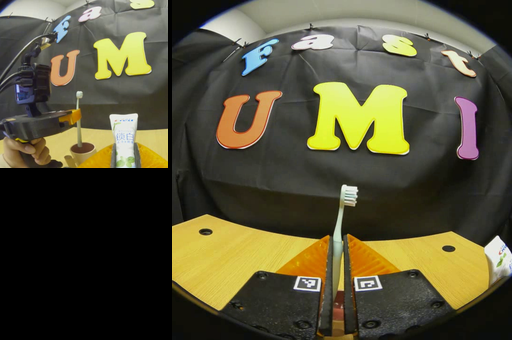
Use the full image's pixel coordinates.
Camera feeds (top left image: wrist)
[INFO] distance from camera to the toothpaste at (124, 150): 9.8 centimeters
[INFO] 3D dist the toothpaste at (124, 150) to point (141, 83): 53.4 centimeters
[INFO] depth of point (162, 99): 46.8 centimeters
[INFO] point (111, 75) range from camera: 66.5 centimeters
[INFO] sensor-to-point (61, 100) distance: 88.1 centimeters
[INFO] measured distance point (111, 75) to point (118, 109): 24.0 centimeters
